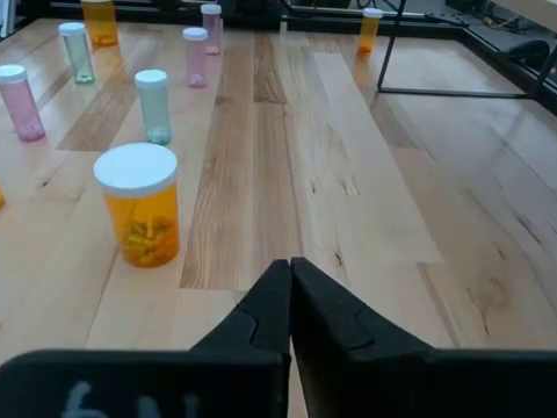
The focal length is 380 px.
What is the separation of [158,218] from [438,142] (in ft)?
0.994

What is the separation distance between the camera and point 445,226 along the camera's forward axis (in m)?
0.293

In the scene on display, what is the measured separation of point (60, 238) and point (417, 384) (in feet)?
0.857

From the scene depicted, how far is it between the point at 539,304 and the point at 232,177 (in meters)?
0.231

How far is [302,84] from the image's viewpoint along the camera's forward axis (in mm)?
479

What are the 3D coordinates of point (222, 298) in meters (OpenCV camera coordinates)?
(-0.034, 0.054, 0.222)

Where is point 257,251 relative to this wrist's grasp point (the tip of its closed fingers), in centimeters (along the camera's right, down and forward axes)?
(-1.8, 1.0, 14.5)

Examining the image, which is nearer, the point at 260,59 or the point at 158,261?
the point at 158,261

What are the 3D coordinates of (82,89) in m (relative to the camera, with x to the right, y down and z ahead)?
(-0.225, -0.137, 0.417)

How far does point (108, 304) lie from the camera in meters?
0.210

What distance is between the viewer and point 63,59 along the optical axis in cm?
48.0

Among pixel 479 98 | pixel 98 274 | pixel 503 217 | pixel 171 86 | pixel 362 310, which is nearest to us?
pixel 362 310

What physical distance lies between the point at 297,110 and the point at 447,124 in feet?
0.546

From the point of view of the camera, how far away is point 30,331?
0.192 meters

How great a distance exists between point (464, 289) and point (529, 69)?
0.450 metres

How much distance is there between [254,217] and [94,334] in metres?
0.132

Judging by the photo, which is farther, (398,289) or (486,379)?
(398,289)

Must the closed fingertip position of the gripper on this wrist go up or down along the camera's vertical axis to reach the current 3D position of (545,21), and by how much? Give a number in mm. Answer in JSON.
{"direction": "up", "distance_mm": 126}

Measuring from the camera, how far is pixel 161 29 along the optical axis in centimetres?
60.5

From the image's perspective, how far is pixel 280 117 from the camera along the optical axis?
15.86 inches

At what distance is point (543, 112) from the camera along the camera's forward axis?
1.564 feet

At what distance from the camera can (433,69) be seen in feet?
1.842

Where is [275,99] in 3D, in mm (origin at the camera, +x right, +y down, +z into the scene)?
(-4, -127, 437)

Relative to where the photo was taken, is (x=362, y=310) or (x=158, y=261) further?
(x=158, y=261)

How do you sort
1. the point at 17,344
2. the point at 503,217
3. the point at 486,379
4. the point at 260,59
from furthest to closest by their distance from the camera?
the point at 260,59 > the point at 503,217 > the point at 17,344 > the point at 486,379

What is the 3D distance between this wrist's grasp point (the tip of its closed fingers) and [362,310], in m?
0.038

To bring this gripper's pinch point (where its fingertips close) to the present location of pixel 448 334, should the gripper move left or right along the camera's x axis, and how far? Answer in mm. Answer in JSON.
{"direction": "right", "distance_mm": 93}
